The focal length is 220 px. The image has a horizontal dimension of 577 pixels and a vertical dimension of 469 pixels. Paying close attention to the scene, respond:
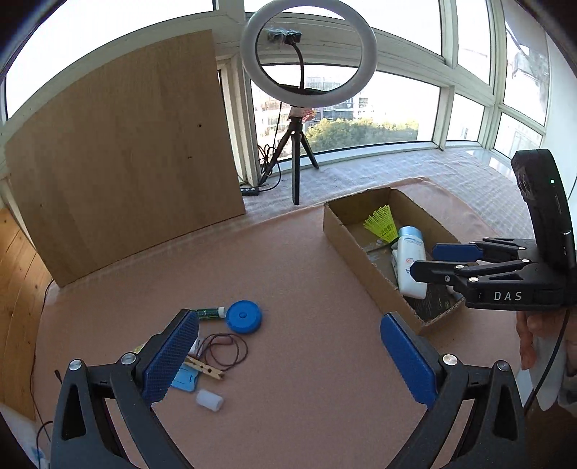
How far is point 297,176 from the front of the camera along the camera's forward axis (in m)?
0.47

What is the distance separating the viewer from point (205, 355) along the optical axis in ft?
0.83

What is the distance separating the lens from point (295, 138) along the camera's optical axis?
45.2 cm

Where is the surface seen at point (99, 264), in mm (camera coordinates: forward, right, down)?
(367, -437, 43)

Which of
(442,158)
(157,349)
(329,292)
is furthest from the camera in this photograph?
(442,158)

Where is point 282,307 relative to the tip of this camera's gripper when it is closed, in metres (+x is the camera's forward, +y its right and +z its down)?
(0.177, -0.011, 0.053)

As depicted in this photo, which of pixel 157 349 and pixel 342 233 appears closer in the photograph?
pixel 157 349

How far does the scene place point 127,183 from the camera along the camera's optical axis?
0.33 metres

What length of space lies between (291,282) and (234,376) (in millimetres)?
163

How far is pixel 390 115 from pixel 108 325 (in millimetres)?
1008

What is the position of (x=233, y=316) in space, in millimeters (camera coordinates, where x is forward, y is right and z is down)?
(284, -77, 97)

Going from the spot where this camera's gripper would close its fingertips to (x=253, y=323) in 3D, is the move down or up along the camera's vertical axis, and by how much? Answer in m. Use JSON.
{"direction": "down", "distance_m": 0.067}

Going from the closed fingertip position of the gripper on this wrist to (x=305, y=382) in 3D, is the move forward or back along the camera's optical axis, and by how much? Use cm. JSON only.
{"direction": "forward", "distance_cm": 9.8}

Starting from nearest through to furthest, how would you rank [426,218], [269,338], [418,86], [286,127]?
1. [269,338]
2. [426,218]
3. [286,127]
4. [418,86]

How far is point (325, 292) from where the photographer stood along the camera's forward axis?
0.32 m

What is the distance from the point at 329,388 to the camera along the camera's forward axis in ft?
0.73

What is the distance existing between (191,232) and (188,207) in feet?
0.19

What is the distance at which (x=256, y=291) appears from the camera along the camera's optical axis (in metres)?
0.33

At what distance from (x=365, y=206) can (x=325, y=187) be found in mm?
157

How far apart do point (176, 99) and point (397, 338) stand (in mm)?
453

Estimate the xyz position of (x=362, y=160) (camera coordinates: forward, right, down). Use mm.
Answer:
(659, 235, -277)

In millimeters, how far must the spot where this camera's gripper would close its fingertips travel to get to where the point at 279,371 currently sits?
163

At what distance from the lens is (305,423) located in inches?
7.55

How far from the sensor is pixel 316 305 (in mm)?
306

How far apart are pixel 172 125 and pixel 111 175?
155 mm

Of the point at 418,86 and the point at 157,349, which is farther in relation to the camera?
the point at 418,86

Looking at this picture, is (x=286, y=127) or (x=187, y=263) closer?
(x=187, y=263)
